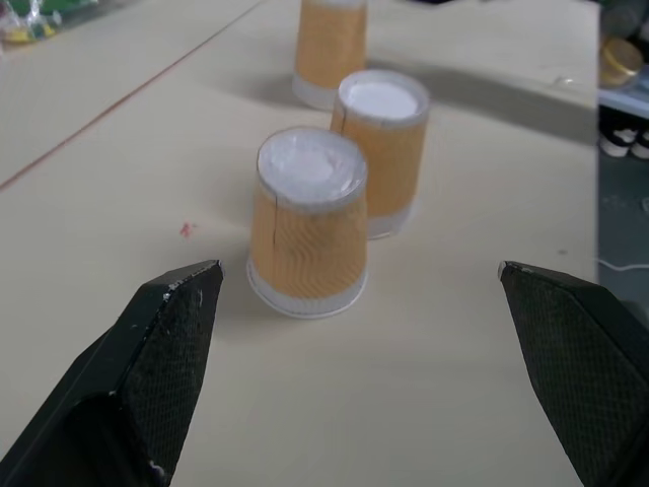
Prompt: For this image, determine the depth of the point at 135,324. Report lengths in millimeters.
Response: The point at 135,324 sits about 66 mm away.

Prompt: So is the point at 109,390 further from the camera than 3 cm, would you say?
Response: Yes

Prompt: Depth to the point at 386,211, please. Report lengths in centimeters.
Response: 24.4 cm from the camera.

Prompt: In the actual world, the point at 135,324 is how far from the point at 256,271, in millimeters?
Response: About 154 mm, straight-line.

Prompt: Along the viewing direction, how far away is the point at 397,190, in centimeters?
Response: It's about 23.8 cm away.

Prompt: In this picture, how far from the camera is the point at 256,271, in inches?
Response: The depth is 8.7 in.

